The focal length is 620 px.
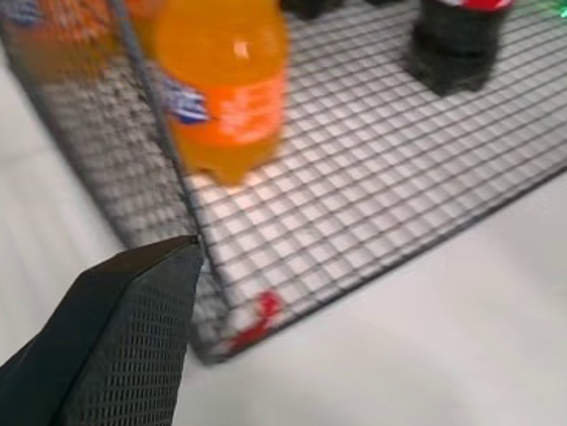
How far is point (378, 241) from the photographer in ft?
0.960

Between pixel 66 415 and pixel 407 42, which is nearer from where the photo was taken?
pixel 66 415

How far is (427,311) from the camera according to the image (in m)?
0.266

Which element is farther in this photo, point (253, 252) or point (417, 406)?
point (253, 252)

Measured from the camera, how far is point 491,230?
299mm

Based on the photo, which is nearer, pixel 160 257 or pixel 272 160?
pixel 160 257

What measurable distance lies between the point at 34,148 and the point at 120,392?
284 mm

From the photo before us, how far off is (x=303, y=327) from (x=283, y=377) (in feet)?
0.080

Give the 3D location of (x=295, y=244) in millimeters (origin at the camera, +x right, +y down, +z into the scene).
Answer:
(7, 15, 292)

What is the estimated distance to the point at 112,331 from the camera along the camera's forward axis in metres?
0.072

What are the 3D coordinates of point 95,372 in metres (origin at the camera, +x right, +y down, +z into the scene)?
(-0.020, 0.017, 0.068)

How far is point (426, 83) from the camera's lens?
0.380m

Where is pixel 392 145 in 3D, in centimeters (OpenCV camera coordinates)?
(6.2, -3.8, 34.1)

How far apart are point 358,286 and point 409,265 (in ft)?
0.094

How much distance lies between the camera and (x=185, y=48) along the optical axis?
10.17 inches

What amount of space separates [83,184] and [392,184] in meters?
0.156

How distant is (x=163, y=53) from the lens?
0.267m

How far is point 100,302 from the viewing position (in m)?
0.076

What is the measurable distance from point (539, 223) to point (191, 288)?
252mm

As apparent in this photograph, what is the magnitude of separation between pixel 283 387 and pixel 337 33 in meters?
0.263

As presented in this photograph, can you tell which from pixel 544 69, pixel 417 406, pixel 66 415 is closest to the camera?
pixel 66 415

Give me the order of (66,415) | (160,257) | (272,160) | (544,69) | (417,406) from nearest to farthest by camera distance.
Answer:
(66,415) → (160,257) → (417,406) → (272,160) → (544,69)

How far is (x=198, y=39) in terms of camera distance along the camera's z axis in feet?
0.834
